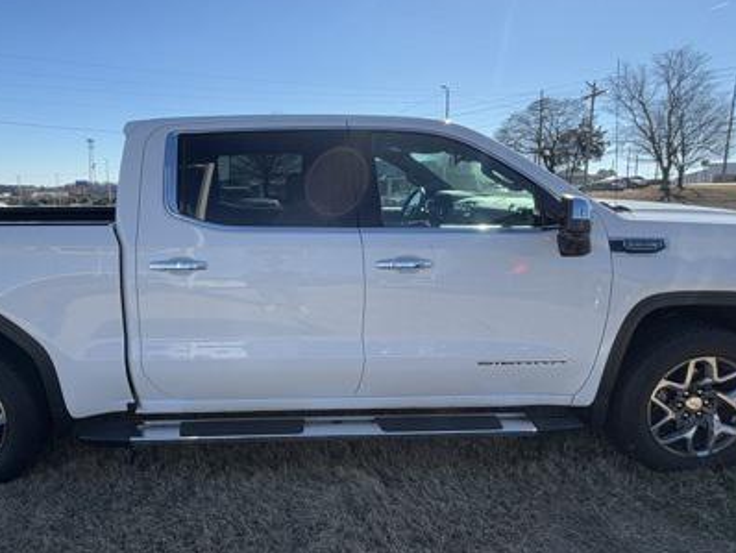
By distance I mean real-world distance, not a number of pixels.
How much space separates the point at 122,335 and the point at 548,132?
2407 inches

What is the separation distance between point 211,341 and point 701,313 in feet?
8.45

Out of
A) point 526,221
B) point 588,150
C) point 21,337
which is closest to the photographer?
point 21,337

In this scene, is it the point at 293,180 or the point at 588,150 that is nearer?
the point at 293,180

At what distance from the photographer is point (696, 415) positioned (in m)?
3.33

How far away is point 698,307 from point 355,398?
188 cm

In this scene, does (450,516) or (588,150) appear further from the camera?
(588,150)

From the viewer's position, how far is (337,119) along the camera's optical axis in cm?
298

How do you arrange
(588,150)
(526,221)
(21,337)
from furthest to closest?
(588,150), (526,221), (21,337)

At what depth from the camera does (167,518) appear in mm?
2612

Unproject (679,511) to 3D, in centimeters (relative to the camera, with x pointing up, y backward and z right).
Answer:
(-110, -301, 143)

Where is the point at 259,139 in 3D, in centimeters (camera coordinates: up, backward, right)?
(70, -291, -56)

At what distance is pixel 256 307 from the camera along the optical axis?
2720mm

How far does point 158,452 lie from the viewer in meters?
3.18

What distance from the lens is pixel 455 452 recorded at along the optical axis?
3.39 meters

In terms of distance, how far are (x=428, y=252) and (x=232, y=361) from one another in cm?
107

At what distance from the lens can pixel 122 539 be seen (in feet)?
8.06

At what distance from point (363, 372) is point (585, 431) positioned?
5.28ft

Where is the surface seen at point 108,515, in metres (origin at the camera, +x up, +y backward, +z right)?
(-1.12, -2.61, -1.22)

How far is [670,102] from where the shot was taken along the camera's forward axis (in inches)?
2223

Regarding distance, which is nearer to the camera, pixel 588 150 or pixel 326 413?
pixel 326 413

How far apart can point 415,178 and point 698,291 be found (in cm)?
149

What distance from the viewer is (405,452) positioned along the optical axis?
11.0 ft
